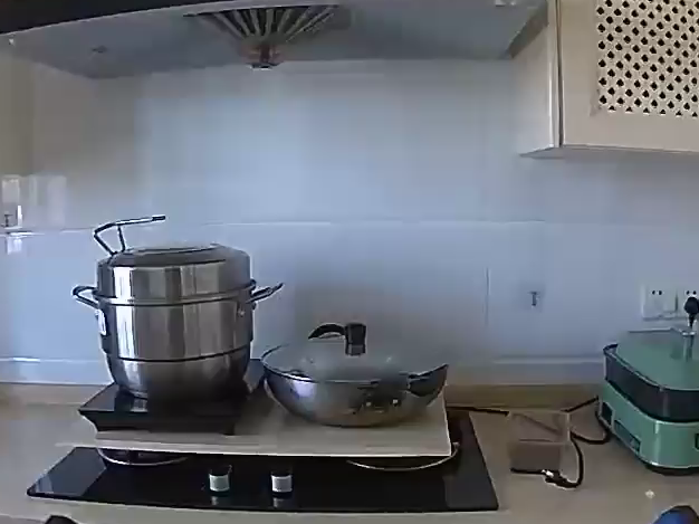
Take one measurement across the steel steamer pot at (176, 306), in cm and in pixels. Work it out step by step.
Physical size ~ 28.9 cm
Edge pixels: (94, 283), (250, 345)
Size in pixels = sqrt((250 - 94)**2 + (345 - 283)**2) = 168 px
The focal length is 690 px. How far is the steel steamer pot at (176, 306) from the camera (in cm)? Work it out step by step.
Distance = focal length * physical size / size in pixels = 690 * 28.9 / 168 = 118.7 cm
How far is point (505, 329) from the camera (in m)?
1.44
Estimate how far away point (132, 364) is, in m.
1.11
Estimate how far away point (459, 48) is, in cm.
125.0
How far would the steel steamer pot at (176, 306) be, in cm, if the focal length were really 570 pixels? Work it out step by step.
Distance = focal length * physical size / size in pixels = 570 * 28.9 / 168 = 98.1 cm
